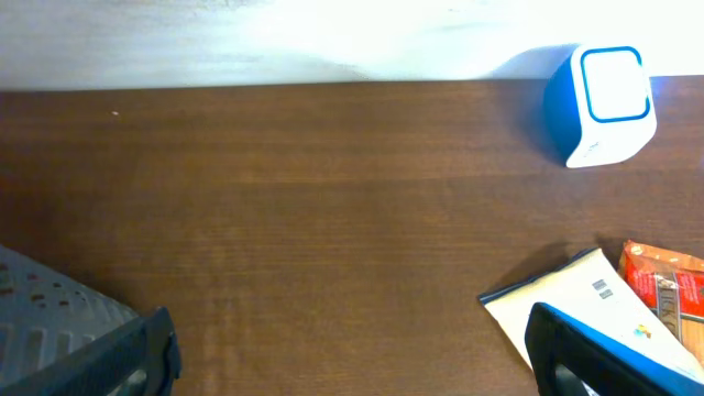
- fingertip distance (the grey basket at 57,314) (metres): 0.223
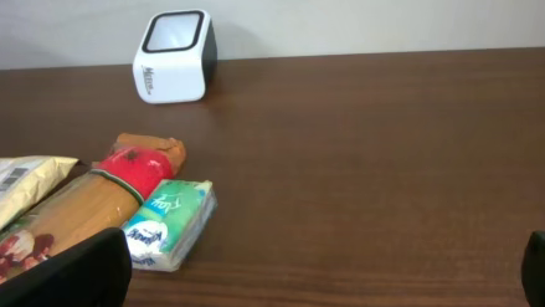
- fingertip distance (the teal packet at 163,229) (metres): 0.244
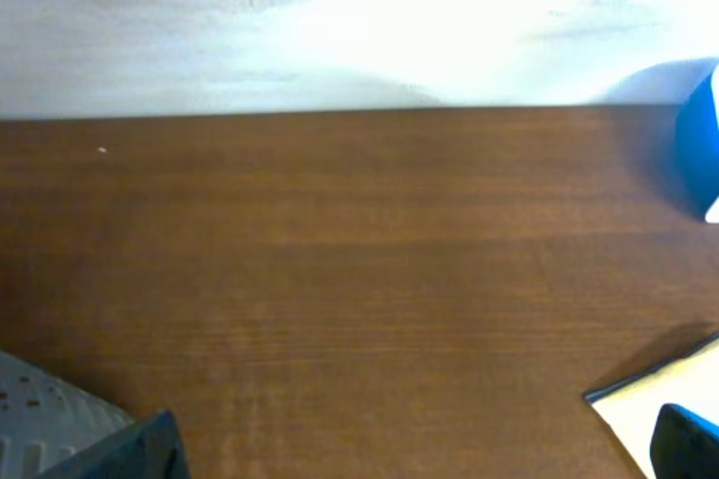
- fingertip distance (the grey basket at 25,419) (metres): 0.222
